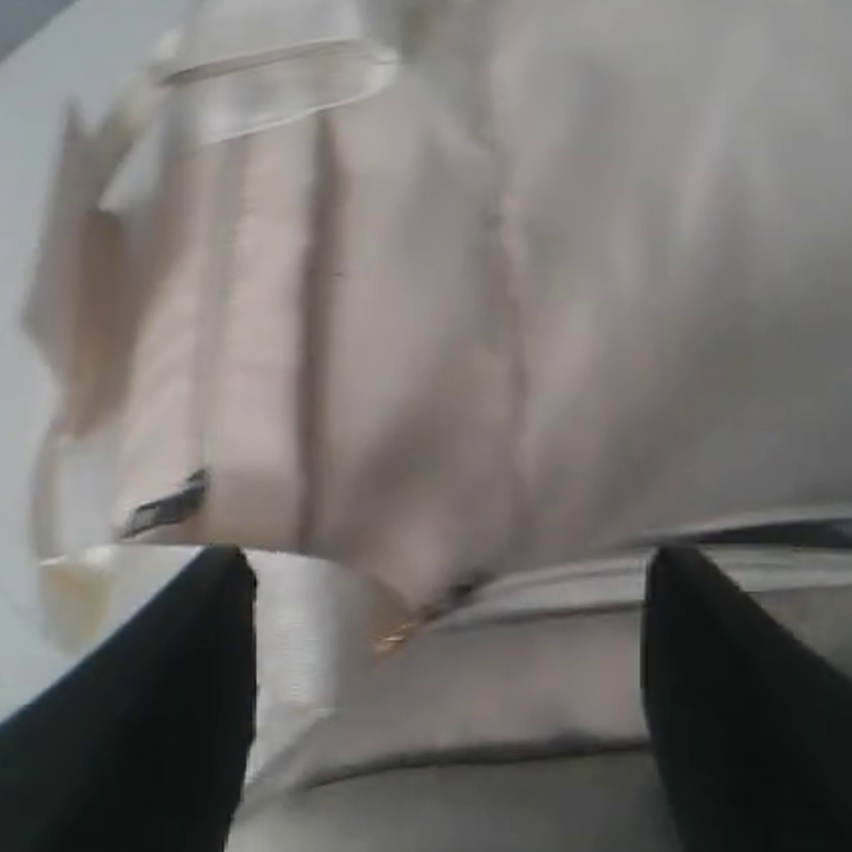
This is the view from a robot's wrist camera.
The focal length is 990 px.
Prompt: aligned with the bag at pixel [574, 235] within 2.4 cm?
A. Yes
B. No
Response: B.

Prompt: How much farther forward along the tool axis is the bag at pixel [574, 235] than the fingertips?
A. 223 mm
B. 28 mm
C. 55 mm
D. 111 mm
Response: A.

